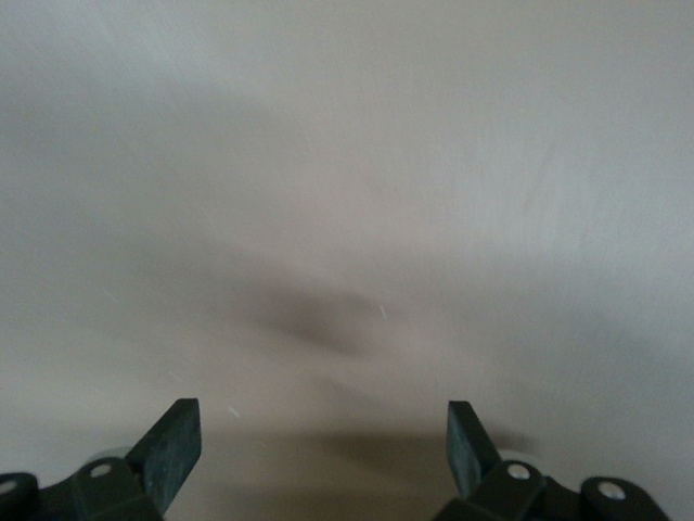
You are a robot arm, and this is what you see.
Operator: How far from the surface at [129, 128] is the surface at [477, 130]? In cm, please. Format: JSON
Robot: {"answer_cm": 15.5}
Operator: whats closer to the camera the surface at [477, 130] or the surface at [235, 402]
Format: JSON
Robot: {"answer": "surface at [477, 130]"}
Operator: Estimate the distance that separates the surface at [338, 141] and the surface at [235, 402]. In cm, please. Format: JSON
Robot: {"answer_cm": 14.1}
Operator: What's the z-distance of the surface at [552, 27] from the camera? In cm, please. Format: JSON
Robot: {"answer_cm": 17.9}
Operator: Say how far the surface at [552, 27] is from the surface at [82, 156]. In cm, please. Format: JSON
Robot: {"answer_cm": 21.4}
Operator: the depth at the surface at [182, 201]? In cm, please. Format: JSON
Robot: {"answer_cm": 19.3}
